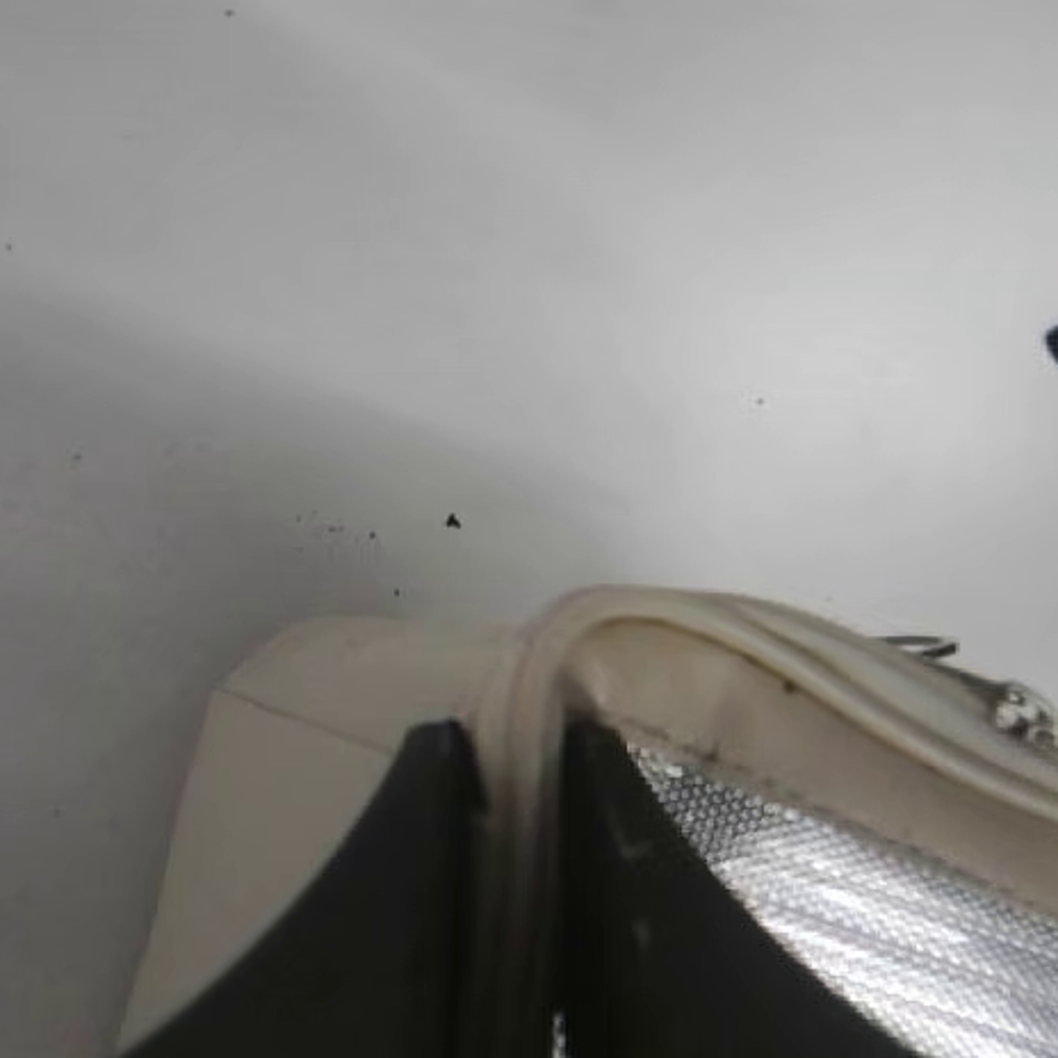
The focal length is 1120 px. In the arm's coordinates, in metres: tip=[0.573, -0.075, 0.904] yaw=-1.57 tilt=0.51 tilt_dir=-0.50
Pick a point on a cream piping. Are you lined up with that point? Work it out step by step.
Cream piping: at (527, 764)
Where the gripper would land: (511, 840)
Gap right in the picture ≈ -0.002 m
Gap up in the picture ≈ 0.010 m
Picture right, in the arm's axes = (cos(yaw), sin(yaw)) = (cos(-1.57), sin(-1.57)) = (0.001, -1.000)
Picture up, in the arm's axes = (-sin(yaw), cos(yaw)) = (1.000, 0.001)
Move = gap right · picture right + gap up · picture up = -0.002 · (0.001, -1.000) + 0.010 · (1.000, 0.001) = (0.010, 0.002) m
New position = tip + move = (0.573, -0.075) + (0.010, 0.002) = (0.583, -0.073) m
Length of the move = √(0.010² + 0.002²) = 0.010 m
Lined up (within 0.02 m)? 0.010 < 0.02, so yes
